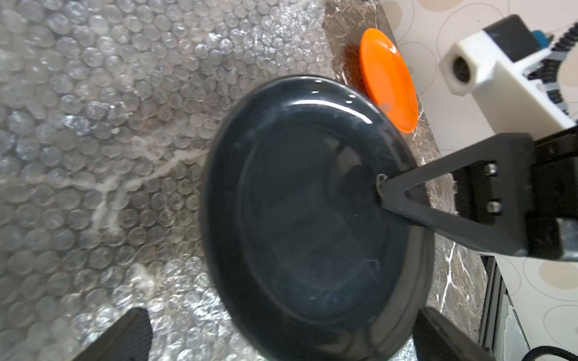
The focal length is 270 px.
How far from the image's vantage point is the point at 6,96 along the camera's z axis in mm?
122

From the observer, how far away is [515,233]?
0.517 feet

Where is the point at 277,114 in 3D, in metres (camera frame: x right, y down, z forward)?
(-0.007, -0.035, 0.155)

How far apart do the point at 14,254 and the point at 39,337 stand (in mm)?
35

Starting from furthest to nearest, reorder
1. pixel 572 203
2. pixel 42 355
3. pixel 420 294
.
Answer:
pixel 420 294
pixel 572 203
pixel 42 355

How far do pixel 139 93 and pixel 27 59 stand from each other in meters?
0.05

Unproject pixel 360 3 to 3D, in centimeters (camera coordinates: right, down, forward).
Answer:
(11.4, -26.5, 43.1)

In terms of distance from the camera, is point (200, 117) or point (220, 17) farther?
point (220, 17)

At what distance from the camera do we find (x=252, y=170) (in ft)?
0.48

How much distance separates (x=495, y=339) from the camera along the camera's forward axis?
0.49 metres

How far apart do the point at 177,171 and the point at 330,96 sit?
105mm

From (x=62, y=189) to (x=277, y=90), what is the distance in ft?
0.39

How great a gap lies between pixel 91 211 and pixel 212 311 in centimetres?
8.6

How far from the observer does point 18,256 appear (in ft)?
0.38

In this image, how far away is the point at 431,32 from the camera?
53.0 cm

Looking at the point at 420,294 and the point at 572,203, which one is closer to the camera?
the point at 572,203

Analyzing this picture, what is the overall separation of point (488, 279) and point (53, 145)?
2.233 feet

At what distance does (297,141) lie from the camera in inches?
6.39

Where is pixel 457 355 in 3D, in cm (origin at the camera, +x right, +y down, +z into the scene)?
(4.4, 4.3, 7.6)

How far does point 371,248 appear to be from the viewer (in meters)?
0.17

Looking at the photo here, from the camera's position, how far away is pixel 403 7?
54.2 centimetres

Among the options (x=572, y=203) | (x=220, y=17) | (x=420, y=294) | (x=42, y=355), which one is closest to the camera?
(x=42, y=355)

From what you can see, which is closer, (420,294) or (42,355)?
(42,355)
